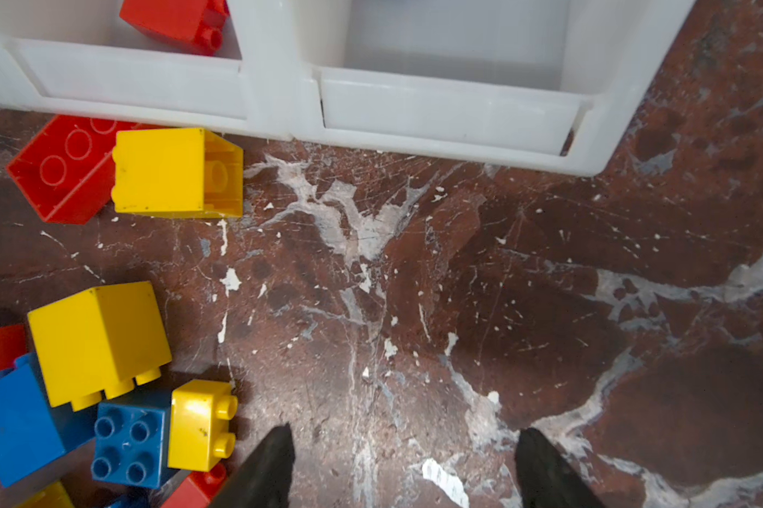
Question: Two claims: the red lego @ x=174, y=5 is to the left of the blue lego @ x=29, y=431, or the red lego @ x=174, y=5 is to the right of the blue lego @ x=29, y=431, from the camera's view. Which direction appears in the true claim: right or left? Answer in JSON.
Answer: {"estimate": "right"}

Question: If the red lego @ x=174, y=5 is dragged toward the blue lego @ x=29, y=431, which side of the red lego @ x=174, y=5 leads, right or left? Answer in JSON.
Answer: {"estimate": "left"}

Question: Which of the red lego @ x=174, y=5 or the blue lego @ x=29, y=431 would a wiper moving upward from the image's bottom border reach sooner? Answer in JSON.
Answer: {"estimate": "the blue lego"}

